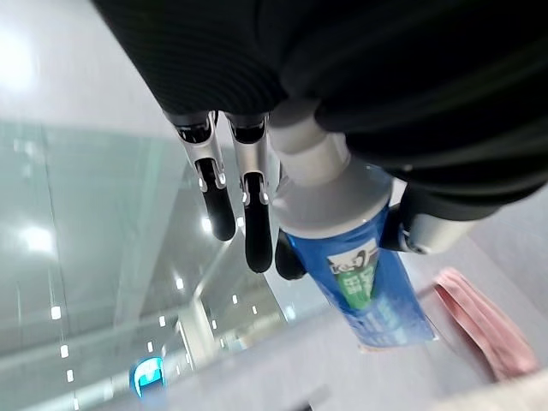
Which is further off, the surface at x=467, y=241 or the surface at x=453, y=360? The surface at x=467, y=241
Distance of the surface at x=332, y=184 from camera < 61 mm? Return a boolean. False
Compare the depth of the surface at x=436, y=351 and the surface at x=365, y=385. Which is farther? The surface at x=436, y=351
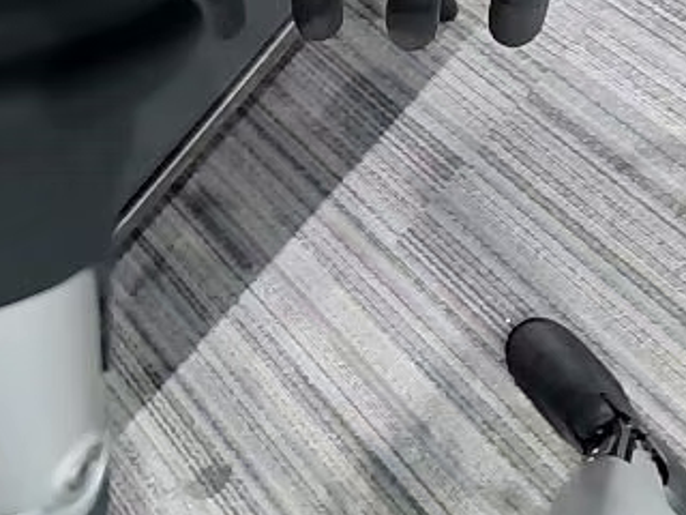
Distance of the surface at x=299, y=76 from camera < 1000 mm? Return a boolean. True
